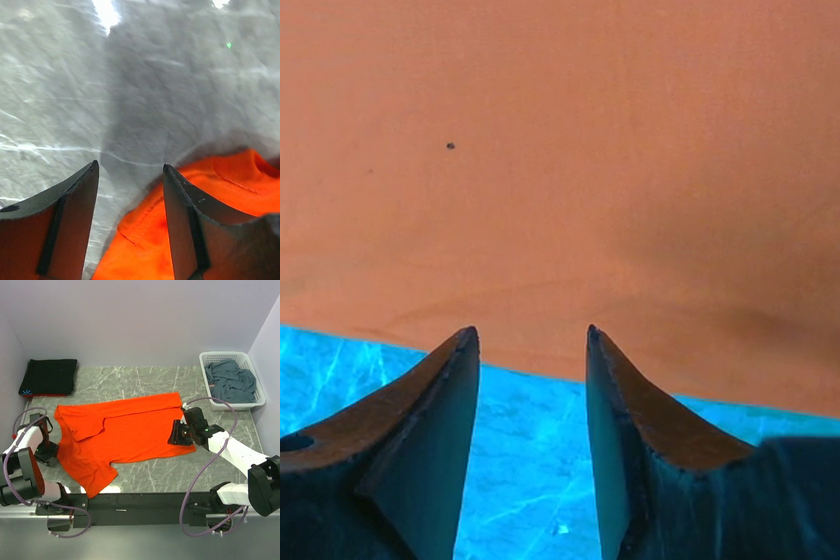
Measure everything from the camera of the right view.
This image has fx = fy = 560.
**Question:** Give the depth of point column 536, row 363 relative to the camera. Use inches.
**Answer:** 8.7 inches

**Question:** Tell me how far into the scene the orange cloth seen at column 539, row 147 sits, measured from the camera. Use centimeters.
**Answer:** 19.1 centimeters

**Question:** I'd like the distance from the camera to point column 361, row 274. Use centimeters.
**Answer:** 24.4 centimeters

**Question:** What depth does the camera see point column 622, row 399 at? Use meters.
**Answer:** 0.096 meters

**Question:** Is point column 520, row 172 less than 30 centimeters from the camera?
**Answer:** yes

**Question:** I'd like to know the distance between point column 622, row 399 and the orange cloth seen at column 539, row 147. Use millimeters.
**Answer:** 117 millimeters

